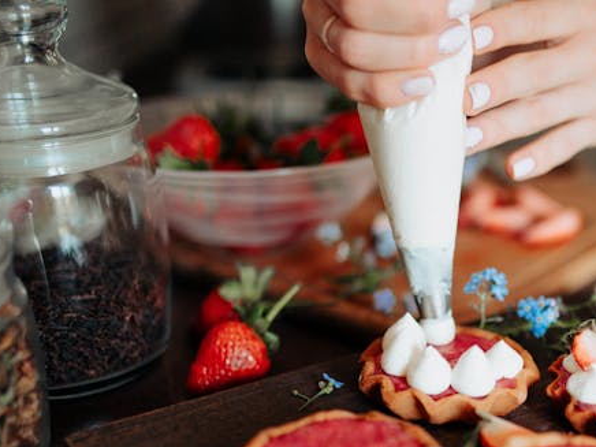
Query: Please compare the piping bag @ 425,182 and the surface at 341,315 and say which is nearer to the camera.
Result: the piping bag @ 425,182
Query: Let me know the depth of the glass bowl @ 260,189.
Result: 84.0cm
Query: how far away is the surface at 73,287 from the camera in this shot
Result: 66.4cm
Query: Camera-to-surface at 67,204 range?
Result: 65.7cm
